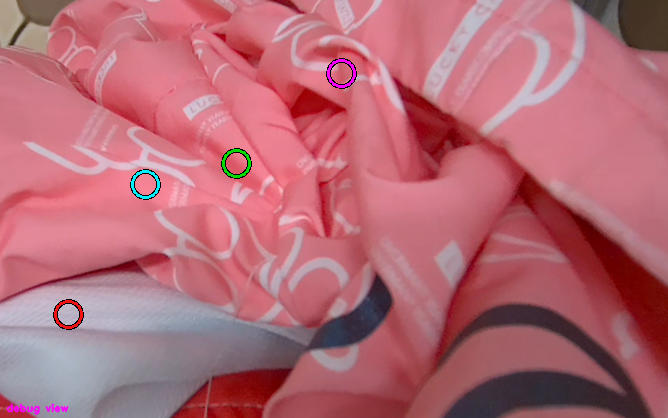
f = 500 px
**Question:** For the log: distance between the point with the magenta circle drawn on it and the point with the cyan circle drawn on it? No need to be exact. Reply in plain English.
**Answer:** The distance from the point with the magenta circle drawn on it to the point with the cyan circle drawn on it is 0.06 metres.

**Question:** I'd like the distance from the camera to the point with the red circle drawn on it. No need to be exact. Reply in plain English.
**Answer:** The z-distance from the camera to the point with the red circle drawn on it is 0.12 metres.

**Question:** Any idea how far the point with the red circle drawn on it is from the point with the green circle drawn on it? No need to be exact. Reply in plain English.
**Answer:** The segment joining the point with the red circle drawn on it and the point with the green circle drawn on it has a length of 0.06 metres.

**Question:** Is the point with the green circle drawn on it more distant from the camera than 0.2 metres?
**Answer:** No

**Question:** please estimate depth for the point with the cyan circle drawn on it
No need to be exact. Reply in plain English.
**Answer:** The distance from the camera to the point with the cyan circle drawn on it is 0.13 metres.

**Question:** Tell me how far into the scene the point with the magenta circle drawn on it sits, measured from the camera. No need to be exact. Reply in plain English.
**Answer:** The scene depth at the point with the magenta circle drawn on it is 0.13 metres.

